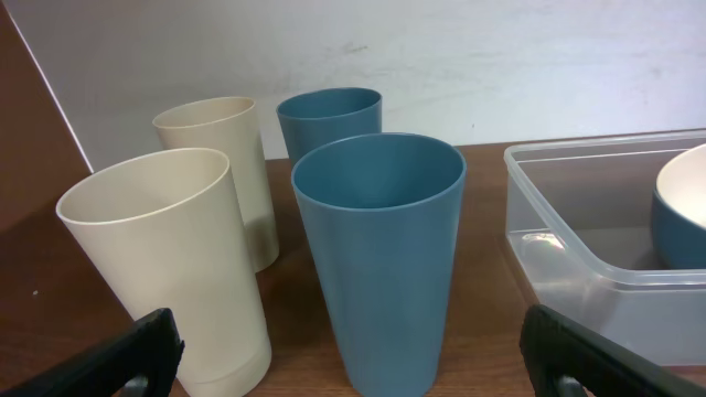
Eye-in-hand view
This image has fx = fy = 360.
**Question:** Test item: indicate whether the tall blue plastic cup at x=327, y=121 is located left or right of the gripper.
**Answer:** left

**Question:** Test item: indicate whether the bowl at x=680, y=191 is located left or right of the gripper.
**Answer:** right

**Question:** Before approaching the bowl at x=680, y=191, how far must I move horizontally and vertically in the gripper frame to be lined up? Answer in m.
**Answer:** 0.273 to the right / 0.052 down

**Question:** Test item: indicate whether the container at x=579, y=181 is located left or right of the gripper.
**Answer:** right

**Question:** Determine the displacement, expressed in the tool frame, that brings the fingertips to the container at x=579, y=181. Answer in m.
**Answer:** 0.225 to the right / 0.068 down / 0.256 forward

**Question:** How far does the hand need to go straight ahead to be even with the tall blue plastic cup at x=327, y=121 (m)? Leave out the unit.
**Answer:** 0.210

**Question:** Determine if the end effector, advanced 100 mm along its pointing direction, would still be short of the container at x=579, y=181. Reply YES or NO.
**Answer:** YES.

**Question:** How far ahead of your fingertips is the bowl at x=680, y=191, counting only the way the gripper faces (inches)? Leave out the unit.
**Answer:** 7.8

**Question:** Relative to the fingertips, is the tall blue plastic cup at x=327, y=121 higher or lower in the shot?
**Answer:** Higher.

